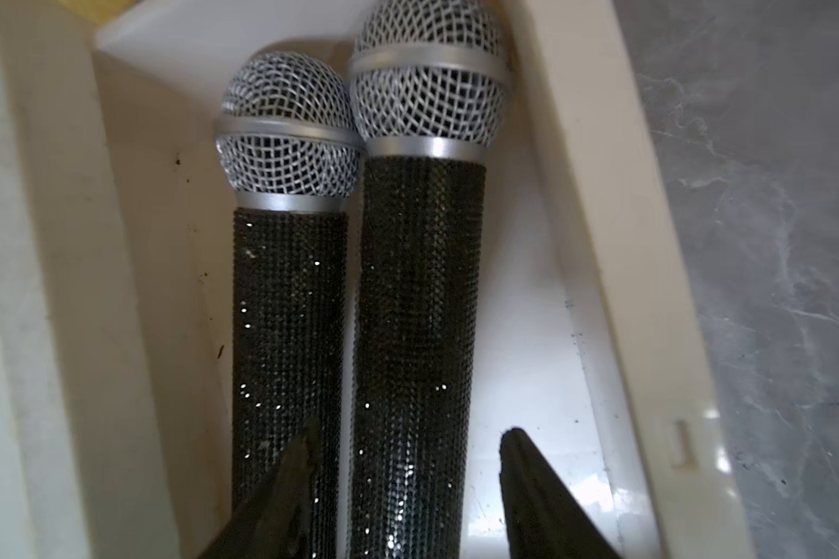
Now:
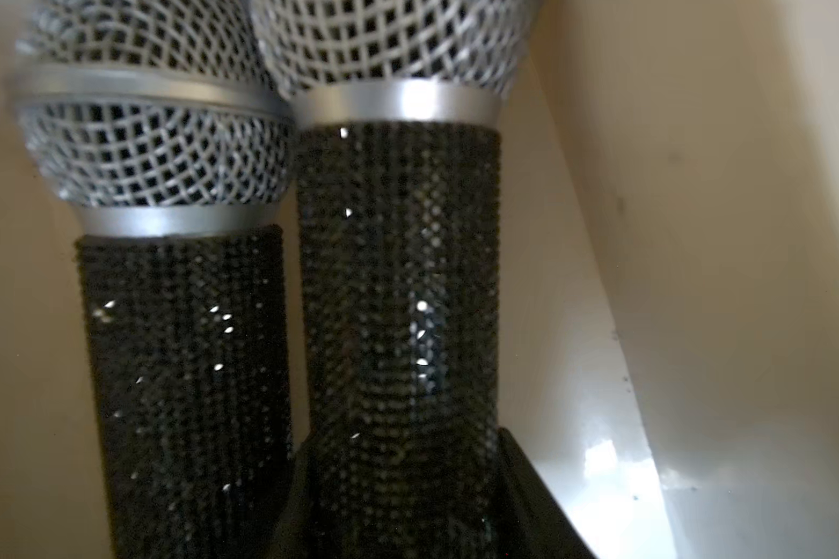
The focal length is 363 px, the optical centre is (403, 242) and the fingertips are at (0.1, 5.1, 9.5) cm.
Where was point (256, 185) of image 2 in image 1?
[339, 186]
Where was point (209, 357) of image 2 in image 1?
[305, 284]
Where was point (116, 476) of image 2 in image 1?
[245, 352]
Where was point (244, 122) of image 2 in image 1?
[338, 149]
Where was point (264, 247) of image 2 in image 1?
[339, 224]
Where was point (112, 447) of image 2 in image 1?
[246, 334]
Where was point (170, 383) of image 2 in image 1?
[283, 297]
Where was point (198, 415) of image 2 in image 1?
[296, 319]
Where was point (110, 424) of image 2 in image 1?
[246, 318]
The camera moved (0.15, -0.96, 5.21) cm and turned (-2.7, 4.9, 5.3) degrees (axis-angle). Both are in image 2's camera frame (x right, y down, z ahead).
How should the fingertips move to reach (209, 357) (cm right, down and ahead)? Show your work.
Same point in image 1: (305, 284)
Lens distortion: small
Without the rotation = (305, 284) rotated by (2.7, -4.9, -5.3) degrees = (275, 278)
Disparity in y = 278 - 357 = -79 px
Pixels from centre = 278 - 242 = 36 px
Depth = (focal length * move down - pixels from centre * move ahead) / disparity = (363 * (-0.96) - 36 * 5.21) / (-79) = (-348.48 - 187.56) / (-79) = -536.04 / (-79) = 6.8 cm
Right of the camera ≈ -3.7 cm
Down from the camera ≈ 2.0 cm
Offset = (right, down, depth) - fingertips = (-3.7, 2.0, 6.8) - (0.1, 5.1, 9.5) = (-3.8, -3.1, -2.7) cm
Between the fingers? no
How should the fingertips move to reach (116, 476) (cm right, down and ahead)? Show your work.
Same point in image 1: (245, 352)
Lens distortion: small
Without the rotation = (245, 352) rotated by (2.7, -4.9, -5.3) degrees = (220, 354)
Disparity in y = 354 - 476 = -122 px
Pixels from centre = 354 - 242 = 112 px
Depth = (focal length * move down - pixels from centre * move ahead) / disparity = (363 * (-0.96) - 112 * 5.21) / (-122) = (-348.48 - 583.52) / (-122) = -932 / (-122) = 7.6 cm
Right of the camera ≈ -6.1 cm
Down from the camera ≈ 4.6 cm
Offset = (right, down, depth) - fingertips = (-6.1, 4.6, 7.6) - (0.1, 5.1, 9.5) = (-6.2, -0.5, -1.9) cm
Between the fingers? no
